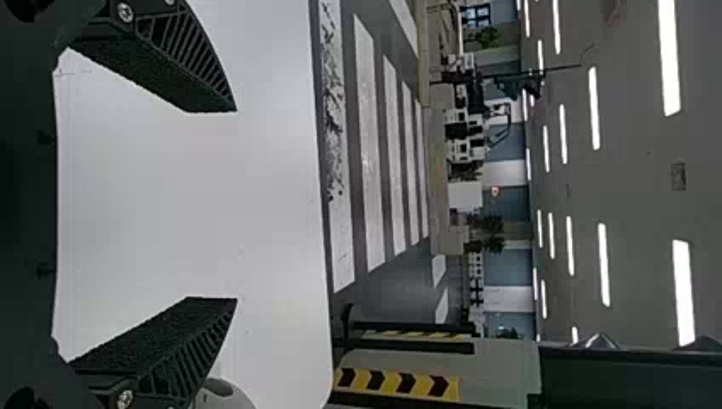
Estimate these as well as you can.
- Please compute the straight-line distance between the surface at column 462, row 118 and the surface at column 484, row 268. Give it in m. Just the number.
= 5.86
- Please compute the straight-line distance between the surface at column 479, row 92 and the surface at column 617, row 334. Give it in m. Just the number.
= 6.28
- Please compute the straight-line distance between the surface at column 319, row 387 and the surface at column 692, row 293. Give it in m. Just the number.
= 3.95
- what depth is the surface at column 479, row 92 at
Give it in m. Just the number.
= 9.32
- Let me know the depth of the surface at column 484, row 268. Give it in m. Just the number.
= 12.48
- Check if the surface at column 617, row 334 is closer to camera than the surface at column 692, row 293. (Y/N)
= N
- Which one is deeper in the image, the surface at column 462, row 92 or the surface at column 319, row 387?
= surface at column 462, row 92
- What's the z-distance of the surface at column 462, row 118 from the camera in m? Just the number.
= 8.78
